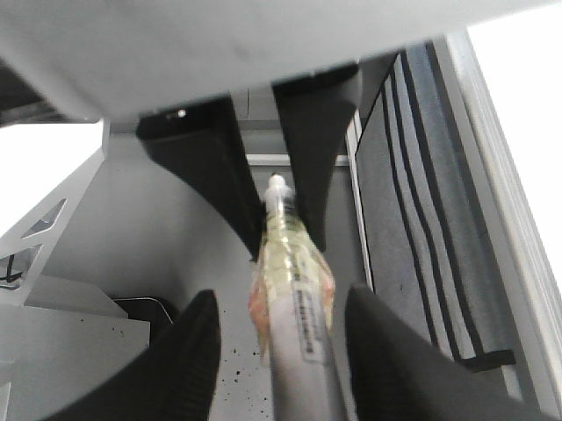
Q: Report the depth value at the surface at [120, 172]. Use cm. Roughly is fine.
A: The surface at [120, 172] appears at a camera distance of 121cm.
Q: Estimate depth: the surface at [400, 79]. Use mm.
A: The distance between the lens and the surface at [400, 79] is 554mm.
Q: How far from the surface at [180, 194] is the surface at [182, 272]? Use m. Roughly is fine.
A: From the surface at [182, 272] to the surface at [180, 194] it is 0.23m.
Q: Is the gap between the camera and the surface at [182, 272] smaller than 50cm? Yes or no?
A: no
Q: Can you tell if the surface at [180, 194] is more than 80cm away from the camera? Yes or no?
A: yes
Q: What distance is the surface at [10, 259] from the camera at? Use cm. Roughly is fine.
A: Measured from the camera, the surface at [10, 259] is 44cm away.
